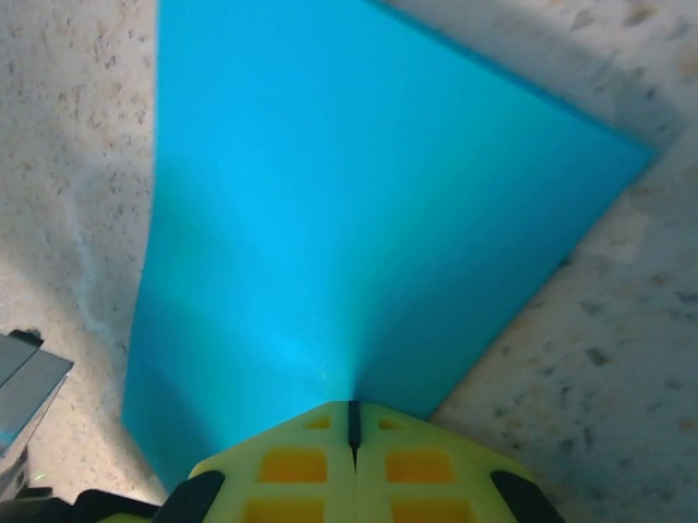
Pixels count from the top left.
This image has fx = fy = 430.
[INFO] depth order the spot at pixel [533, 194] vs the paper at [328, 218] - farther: paper at [328, 218]
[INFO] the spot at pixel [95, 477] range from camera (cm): 24
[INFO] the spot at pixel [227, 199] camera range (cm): 10
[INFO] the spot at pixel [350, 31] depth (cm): 7
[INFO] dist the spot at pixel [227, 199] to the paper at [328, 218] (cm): 3
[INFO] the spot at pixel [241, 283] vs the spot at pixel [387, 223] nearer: spot at pixel [387, 223]
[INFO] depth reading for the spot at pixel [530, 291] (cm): 6
